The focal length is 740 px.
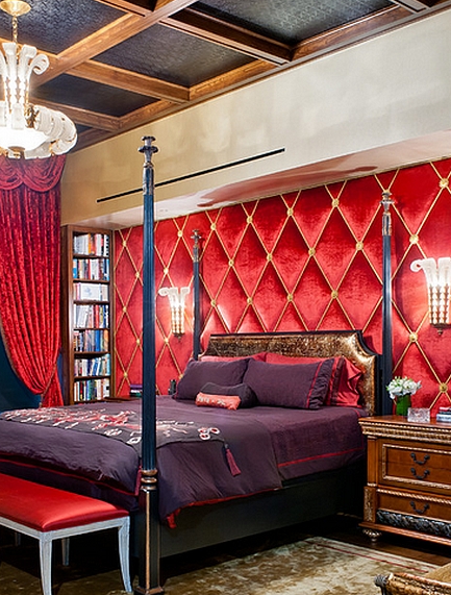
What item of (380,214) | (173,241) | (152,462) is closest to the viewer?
(152,462)

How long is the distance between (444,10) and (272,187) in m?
1.71

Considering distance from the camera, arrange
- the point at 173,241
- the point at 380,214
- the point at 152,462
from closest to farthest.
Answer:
1. the point at 152,462
2. the point at 380,214
3. the point at 173,241

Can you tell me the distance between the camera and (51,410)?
4704 millimetres

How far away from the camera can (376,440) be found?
4235mm

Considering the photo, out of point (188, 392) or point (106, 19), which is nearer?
point (106, 19)

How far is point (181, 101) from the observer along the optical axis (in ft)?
18.0

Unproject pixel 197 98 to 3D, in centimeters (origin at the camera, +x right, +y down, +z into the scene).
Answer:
(-21, -146, 545)

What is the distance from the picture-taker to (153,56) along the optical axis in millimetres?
4880

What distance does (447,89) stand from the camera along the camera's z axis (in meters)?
3.96

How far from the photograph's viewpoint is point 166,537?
3388 mm

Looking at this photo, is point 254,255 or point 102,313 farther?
point 102,313

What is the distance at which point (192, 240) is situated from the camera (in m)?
6.29

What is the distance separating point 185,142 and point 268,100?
86 centimetres

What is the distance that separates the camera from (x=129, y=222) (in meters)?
6.76

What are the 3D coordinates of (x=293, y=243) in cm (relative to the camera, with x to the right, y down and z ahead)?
(50, -40, 547)

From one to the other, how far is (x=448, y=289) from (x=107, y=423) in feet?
7.06

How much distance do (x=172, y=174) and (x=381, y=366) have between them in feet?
7.07

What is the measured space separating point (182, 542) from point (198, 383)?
196cm

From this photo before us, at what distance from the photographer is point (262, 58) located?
15.2 feet

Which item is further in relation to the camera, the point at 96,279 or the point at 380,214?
the point at 96,279

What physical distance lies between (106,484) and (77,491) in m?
0.28

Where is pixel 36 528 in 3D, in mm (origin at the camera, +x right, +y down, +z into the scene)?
(-788, 967, 3025)
